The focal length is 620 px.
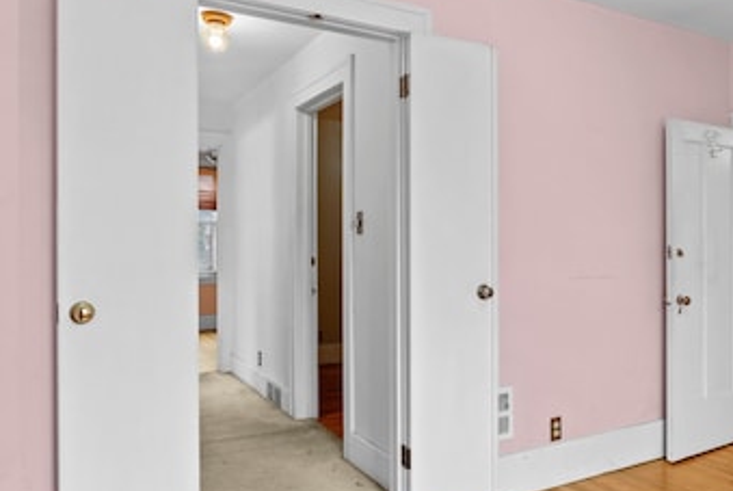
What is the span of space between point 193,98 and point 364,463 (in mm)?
2030

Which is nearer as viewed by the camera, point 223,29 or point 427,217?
point 427,217

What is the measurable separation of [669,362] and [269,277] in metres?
2.96

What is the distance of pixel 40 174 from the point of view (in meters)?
2.12

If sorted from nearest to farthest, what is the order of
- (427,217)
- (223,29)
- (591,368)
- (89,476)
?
(89,476) → (427,217) → (591,368) → (223,29)

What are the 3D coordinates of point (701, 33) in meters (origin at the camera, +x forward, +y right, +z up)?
(3.55, 2.03, 1.28)

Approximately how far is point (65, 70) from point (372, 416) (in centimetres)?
208

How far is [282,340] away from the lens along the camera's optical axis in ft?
15.2

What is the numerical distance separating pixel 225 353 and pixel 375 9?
4.24 meters

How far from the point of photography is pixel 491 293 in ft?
9.04

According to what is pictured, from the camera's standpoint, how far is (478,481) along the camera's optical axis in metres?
2.74

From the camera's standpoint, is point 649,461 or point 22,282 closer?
point 22,282

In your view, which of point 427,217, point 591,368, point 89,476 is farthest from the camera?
point 591,368

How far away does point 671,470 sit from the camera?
3.15 meters

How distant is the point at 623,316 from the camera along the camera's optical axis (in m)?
3.26

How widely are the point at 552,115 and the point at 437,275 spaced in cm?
108

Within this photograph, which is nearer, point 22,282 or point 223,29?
point 22,282

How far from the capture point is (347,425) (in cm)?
351

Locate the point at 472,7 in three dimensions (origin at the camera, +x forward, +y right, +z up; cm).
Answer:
(287, 50, 110)

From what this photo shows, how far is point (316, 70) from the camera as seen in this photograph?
3983 mm

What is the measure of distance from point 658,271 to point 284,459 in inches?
92.6

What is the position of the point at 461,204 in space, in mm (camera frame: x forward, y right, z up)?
(2716, 431, 179)

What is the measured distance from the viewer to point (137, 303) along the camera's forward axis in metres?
2.16
